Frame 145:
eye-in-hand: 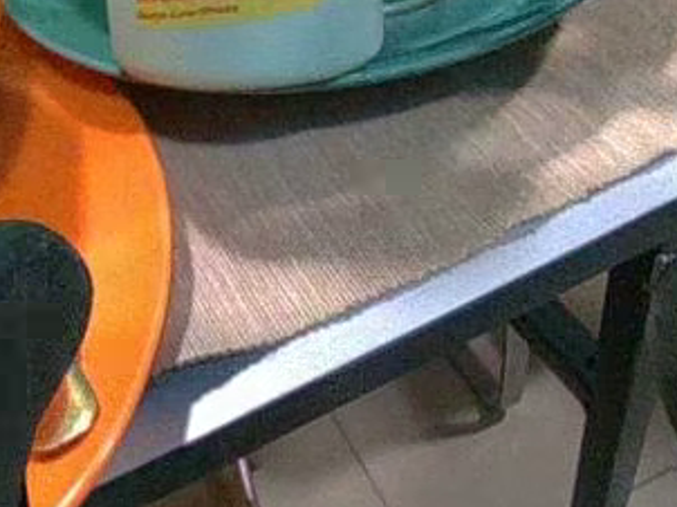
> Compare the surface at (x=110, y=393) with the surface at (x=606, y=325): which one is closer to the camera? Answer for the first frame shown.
surface at (x=110, y=393)
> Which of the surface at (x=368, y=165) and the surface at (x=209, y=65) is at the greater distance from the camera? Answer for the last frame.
surface at (x=368, y=165)
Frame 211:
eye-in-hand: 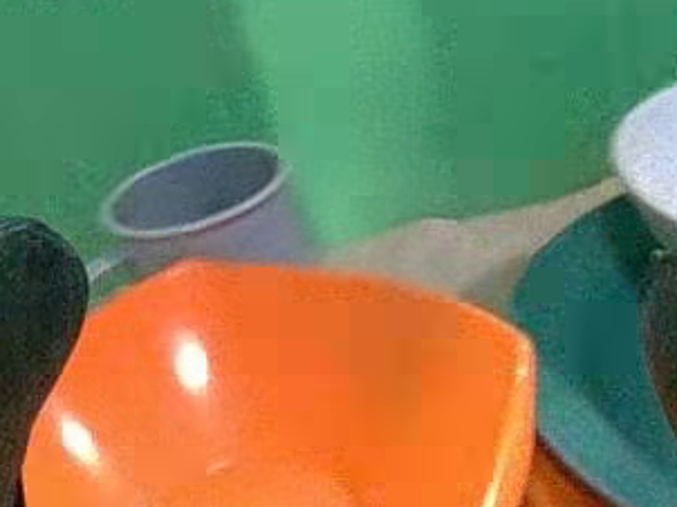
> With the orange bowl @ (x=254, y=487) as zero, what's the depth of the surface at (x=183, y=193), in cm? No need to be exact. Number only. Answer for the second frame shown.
9
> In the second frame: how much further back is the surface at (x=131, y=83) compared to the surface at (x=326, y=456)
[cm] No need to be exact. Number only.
11
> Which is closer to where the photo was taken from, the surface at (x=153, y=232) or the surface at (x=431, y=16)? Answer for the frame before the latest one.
surface at (x=153, y=232)
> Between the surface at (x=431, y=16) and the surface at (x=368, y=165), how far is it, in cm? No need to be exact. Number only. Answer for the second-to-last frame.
6
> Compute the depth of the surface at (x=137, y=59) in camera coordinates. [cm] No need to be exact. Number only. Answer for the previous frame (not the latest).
22
